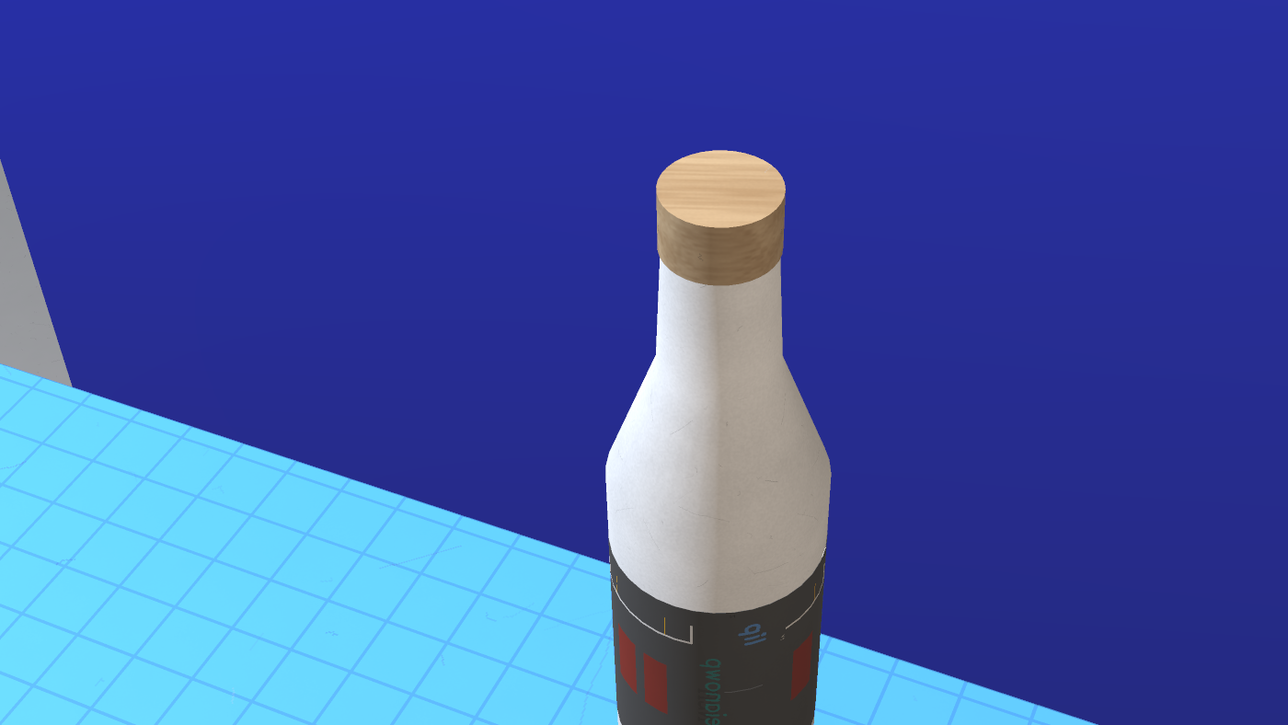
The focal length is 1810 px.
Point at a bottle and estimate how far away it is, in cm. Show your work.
Position in the image: (718, 473)
Edge pixels: (616, 437), (819, 437)
Apparent size = 819 - 616 = 203 px
Physical size ≈ 5.2 cm
Depth = focal length * physical size / apparent size = 1810 * 5.2 / 203 = 46.4 cm
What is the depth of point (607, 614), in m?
0.625
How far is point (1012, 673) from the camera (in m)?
1.120
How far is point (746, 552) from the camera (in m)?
0.460
